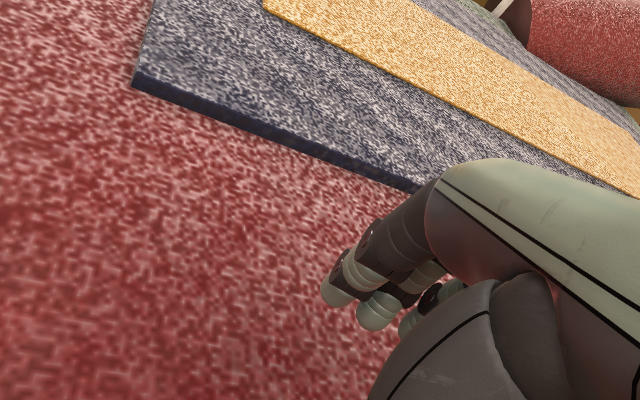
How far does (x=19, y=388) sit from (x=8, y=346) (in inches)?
0.76

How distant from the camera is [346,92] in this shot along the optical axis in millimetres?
503

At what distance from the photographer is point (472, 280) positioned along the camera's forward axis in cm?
12.5

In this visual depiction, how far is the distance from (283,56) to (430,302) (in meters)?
0.320

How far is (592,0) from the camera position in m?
1.109

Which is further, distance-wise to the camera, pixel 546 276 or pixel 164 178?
pixel 164 178

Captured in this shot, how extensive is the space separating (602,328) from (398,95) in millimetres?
516

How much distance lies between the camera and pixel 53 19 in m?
0.361

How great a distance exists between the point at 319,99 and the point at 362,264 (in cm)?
29.1

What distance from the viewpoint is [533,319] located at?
84 mm

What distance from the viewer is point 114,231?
0.278m

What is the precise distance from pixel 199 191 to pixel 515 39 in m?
0.972

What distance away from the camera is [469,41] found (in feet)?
2.795

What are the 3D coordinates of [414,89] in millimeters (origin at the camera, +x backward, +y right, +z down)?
(-603, 114, -133)

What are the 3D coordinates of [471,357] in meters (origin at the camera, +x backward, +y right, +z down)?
(-0.087, 0.026, 0.027)

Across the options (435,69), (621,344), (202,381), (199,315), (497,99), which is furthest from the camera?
(497,99)

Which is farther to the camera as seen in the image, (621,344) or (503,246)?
(503,246)

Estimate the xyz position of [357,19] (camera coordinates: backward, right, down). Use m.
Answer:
(-0.632, 0.047, -0.227)

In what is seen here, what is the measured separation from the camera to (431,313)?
10.1 centimetres

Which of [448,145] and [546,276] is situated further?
[448,145]

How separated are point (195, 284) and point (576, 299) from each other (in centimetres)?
23.7

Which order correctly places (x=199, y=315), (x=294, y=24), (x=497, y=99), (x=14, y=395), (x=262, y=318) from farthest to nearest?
(x=497, y=99)
(x=294, y=24)
(x=262, y=318)
(x=199, y=315)
(x=14, y=395)

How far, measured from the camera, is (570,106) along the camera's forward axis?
94.5 cm
